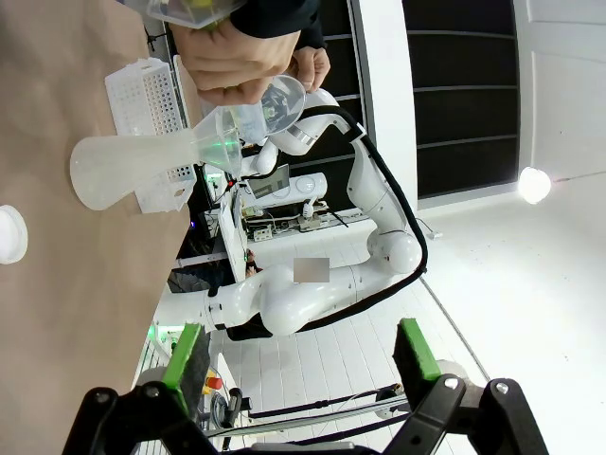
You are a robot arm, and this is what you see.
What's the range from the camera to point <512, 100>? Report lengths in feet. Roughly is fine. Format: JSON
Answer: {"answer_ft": 15}
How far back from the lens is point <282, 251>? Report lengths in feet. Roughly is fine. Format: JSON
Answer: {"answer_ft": 16}
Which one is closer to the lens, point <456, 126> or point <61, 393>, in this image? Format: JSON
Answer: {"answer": "point <61, 393>"}
